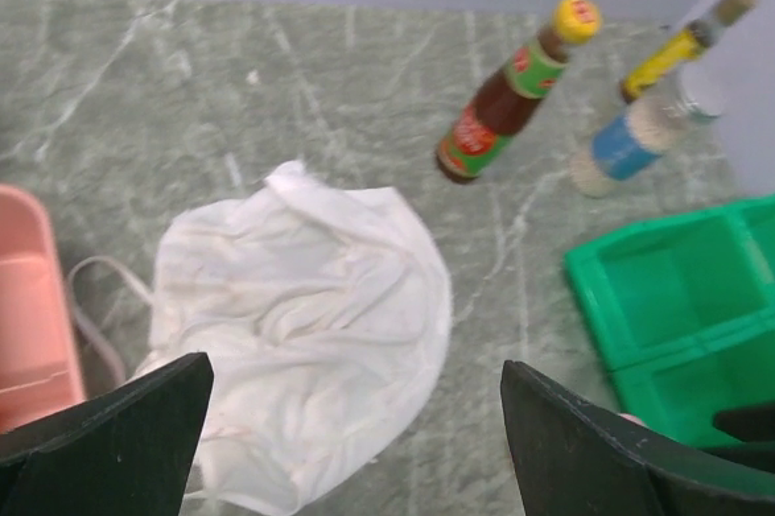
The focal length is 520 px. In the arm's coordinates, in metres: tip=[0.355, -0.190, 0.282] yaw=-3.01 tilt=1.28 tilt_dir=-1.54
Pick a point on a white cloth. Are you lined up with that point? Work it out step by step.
White cloth: at (300, 318)
Going straight down, the gripper lands at: (249, 454)
Gap right in the image ≈ 0.027 m
Gap up in the image ≈ 0.102 m
Image right, in the arm's axes = (cos(yaw), sin(yaw)) = (cos(-3.01), sin(-3.01)) = (-0.991, -0.131)
Image up, in the arm's axes = (-sin(yaw), cos(yaw)) = (0.131, -0.991)
Move = gap right × image right + gap up × image up = 0.027 × (-0.991, -0.131) + 0.102 × (0.131, -0.991) = (-0.013, -0.105) m
Goal = tip + move = (0.355, -0.190) + (-0.013, -0.105) = (0.342, -0.295) m
Length of the move = √((-0.013)² + (-0.105)²) = 0.106 m
Lined up (within 0.02 m)? 0.106 ≥ 0.02, so no
